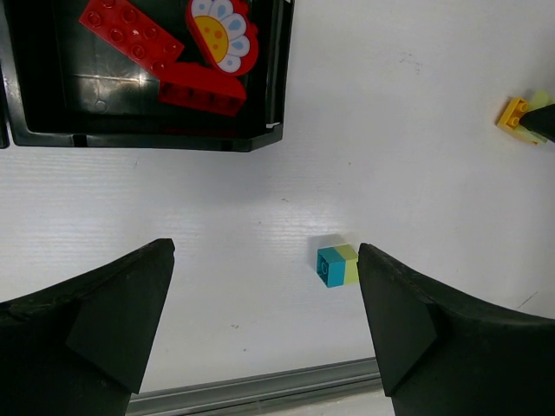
[request] Estimate the distance from the camera to point (43,250).
[reply] 30 cm
[request] Estimate the distance from the camera to point (322,137).
[reply] 33 cm
[request] Estimate the distance from the camera to point (248,60).
[reply] 26 cm
